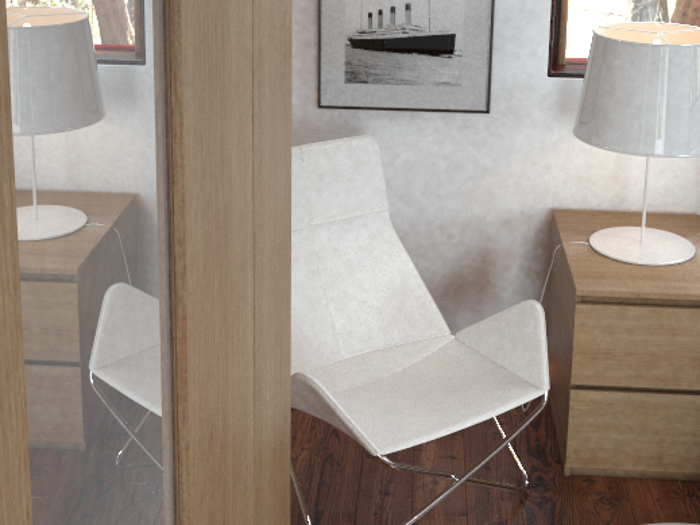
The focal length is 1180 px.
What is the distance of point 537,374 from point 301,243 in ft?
2.23

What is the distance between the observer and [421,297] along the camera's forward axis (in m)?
3.18

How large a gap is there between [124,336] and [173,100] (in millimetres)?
236

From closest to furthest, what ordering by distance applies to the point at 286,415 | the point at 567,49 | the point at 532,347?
the point at 286,415 < the point at 532,347 < the point at 567,49

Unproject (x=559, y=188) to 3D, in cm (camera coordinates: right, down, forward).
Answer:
(62, -22, 349)

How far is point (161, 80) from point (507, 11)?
240 centimetres

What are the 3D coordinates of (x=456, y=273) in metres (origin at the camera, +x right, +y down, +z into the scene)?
(0.32, 0.03, 3.61)

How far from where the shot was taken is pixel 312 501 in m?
3.01

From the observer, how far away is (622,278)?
300cm

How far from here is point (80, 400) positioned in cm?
87

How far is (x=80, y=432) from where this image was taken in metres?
0.88

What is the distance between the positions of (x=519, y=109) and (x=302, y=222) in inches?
30.9

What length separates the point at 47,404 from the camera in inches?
31.4

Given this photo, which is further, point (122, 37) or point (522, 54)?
point (522, 54)

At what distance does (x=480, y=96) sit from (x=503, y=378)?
0.88m

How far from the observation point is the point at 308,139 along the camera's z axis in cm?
349

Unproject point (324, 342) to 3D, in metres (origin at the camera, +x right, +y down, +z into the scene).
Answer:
(-0.07, 0.20, 3.07)

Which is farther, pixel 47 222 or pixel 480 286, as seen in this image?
pixel 480 286

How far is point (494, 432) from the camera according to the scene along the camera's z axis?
10.9 ft

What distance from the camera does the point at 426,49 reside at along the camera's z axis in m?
3.33

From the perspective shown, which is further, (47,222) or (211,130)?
(211,130)

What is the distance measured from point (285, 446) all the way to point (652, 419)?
4.12 ft

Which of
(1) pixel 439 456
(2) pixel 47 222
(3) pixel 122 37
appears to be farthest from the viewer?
(1) pixel 439 456
